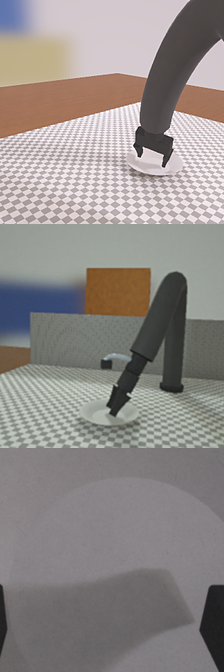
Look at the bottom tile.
Let me check the distance from the plate seen at <124, 541> to pixel <38, 592>. Use centimeters. Use a full sentence.

The real-world distance between the plate seen at <124, 541> and pixel <38, 592> is approximately 3.8 cm.

Determine whether pixel <126, 459> is located at a distance greater than 7 cm from the camera. Yes or no?

yes

What is the depth value of the plate seen at <124, 541>? Use centimeters. Use a full sentence.

In camera coordinates, the plate seen at <124, 541> has a depth of 12.7 cm.

What's the distance between pixel <203, 469> and pixel <146, 537>? Use centimeters. Use a full sentence.

Pixel <146, 537> lies at a distance from pixel <203, 469> of about 3.1 cm.

Estimate depth: pixel <22, 470>. Use centimeters. Use a full sentence.

The z-distance from the camera to pixel <22, 470> is 12.2 cm.

Please tell me the depth of pixel <151, 494> as seen from the camera. Use centimeters. Use a full sentence.

Looking through the camera, pixel <151, 494> is about 12.7 cm away.

Quick one: depth of pixel <203, 469>? Use centimeters. Use a full sentence.

Pixel <203, 469> is at a depth of 12.2 cm.

So how far away from us is pixel <146, 537> in this picture? Use centimeters. Use a full sentence.

The distance from the camera to pixel <146, 537> is 12.7 cm.

